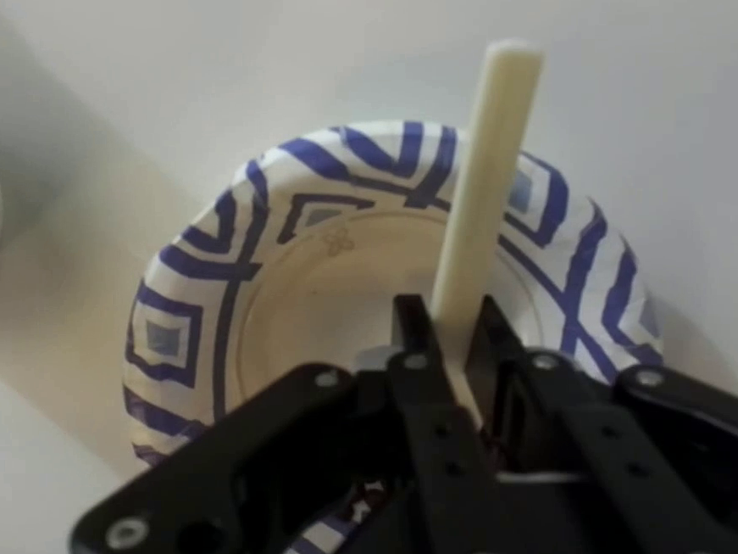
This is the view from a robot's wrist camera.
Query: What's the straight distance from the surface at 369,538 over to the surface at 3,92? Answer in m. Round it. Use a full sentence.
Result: A straight line from the surface at 369,538 to the surface at 3,92 would be 0.18 m long.
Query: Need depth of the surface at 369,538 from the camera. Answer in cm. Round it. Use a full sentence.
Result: In camera coordinates, the surface at 369,538 has a depth of 8 cm.
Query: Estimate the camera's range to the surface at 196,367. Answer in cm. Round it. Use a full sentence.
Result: From the lens, the surface at 196,367 is about 17 cm away.
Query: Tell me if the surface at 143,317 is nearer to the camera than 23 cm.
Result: yes
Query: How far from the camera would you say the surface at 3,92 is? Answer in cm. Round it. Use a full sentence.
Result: Relative to the camera, the surface at 3,92 sits at a depth of 18 cm.
